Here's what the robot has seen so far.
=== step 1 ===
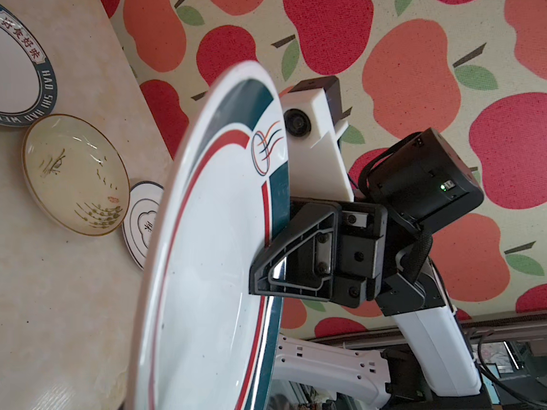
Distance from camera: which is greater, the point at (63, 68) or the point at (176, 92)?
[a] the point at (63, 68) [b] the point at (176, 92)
[b]
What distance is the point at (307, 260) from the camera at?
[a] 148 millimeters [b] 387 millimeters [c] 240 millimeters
[c]
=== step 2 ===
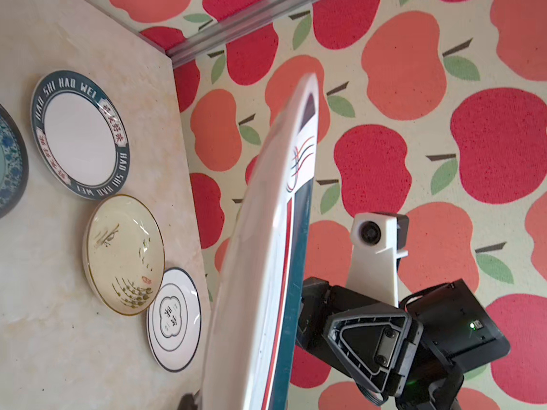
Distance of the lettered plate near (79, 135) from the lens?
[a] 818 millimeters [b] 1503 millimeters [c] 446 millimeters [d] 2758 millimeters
[c]
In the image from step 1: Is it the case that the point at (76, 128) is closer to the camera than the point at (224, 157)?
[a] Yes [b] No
[b]
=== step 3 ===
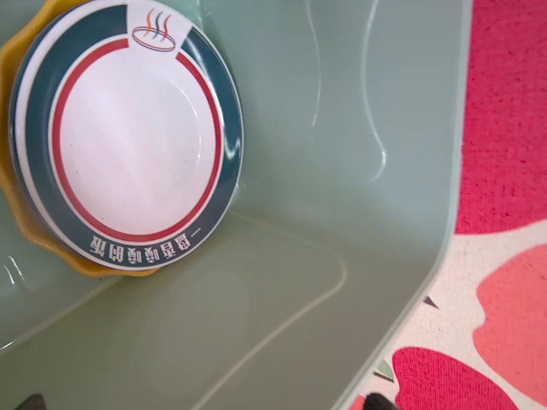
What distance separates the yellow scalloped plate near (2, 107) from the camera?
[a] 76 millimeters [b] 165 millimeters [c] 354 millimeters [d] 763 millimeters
[b]
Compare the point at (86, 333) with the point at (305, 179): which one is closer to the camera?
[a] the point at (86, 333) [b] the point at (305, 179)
[a]
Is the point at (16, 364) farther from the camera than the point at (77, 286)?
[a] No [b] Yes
[a]
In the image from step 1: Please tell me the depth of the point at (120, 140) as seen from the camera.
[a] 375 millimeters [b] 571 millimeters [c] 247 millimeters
[b]
